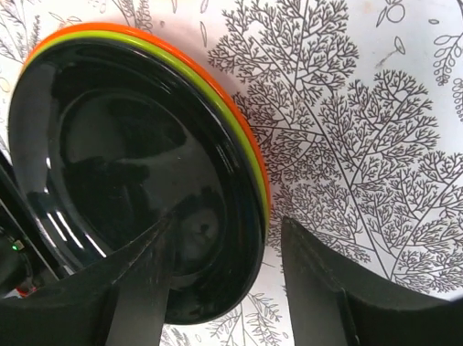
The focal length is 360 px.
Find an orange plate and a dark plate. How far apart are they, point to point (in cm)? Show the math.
Orange plate: at (89, 26), depth ~ 14.9 cm
Dark plate: at (117, 142), depth ~ 17.4 cm
Gap in the image plane ~ 4.7 cm
Depth gap = 17.4 - 14.9 = 2.5 cm
Distance = sqrt(gap in the image plane**2 + depth gap**2) = sqrt(4.7**2 + 2.5**2) = 5.3 cm
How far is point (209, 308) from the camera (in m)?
0.180
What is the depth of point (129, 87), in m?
0.149
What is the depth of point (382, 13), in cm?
12.2
